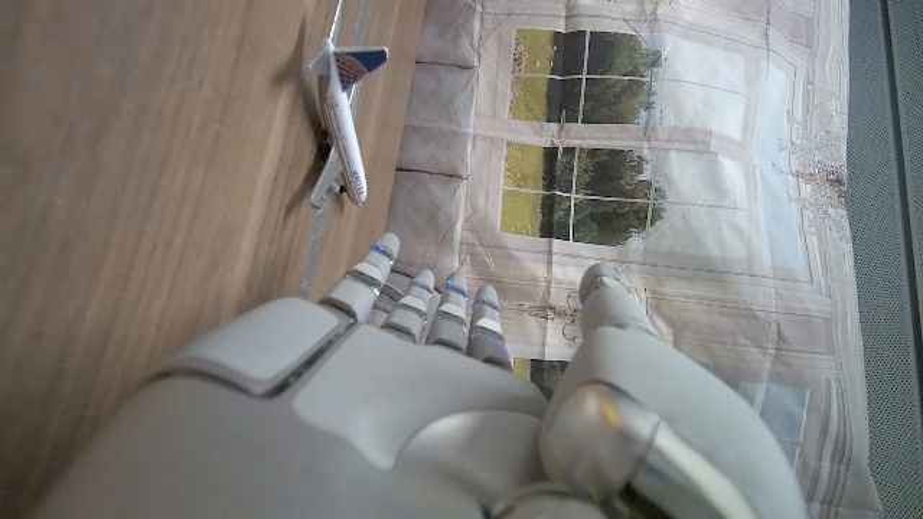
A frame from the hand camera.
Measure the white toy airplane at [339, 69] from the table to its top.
4.1 cm
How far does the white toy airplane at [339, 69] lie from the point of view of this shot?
18.1 cm
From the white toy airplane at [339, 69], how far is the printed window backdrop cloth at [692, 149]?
58.6 cm
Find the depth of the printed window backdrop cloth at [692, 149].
54.2 cm
